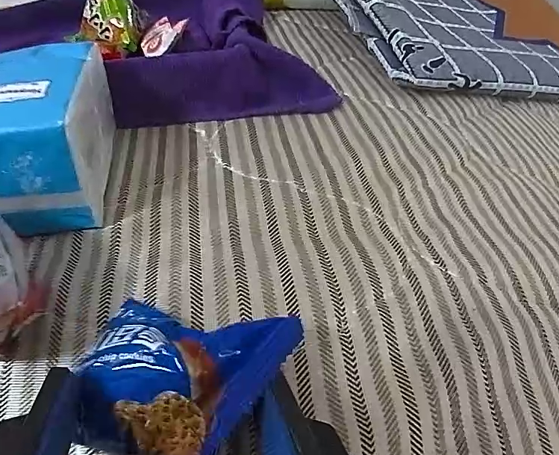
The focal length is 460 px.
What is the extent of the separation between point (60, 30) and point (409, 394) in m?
0.393

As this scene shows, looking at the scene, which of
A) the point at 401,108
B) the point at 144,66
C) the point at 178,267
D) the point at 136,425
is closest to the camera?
the point at 136,425

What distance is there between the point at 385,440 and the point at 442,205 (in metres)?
0.119

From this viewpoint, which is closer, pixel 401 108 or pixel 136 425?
pixel 136 425

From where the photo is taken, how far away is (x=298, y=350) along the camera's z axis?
145 millimetres

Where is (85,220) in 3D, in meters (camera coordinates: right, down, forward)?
(-0.076, -0.003, 0.171)

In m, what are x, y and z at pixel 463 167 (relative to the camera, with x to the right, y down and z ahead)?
(0.100, -0.033, 0.233)

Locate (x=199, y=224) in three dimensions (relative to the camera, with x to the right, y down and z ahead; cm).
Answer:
(-3.2, -0.1, 18.5)

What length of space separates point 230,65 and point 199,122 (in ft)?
0.118

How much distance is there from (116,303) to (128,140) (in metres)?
0.109

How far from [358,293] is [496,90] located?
0.218 meters

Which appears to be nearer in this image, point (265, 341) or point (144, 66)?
point (265, 341)

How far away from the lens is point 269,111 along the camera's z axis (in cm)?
25.0

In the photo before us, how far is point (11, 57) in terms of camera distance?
0.175 meters

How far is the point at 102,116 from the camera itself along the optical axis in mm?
199

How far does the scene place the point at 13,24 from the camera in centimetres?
34.6

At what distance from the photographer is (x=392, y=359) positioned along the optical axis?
0.145 meters

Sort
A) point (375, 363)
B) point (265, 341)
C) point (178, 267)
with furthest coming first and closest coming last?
point (178, 267) → point (375, 363) → point (265, 341)

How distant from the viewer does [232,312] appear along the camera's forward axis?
0.497 feet

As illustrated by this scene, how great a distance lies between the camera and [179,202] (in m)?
0.192

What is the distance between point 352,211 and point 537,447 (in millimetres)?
121

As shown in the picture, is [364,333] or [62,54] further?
[62,54]

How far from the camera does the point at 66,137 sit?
0.142 m
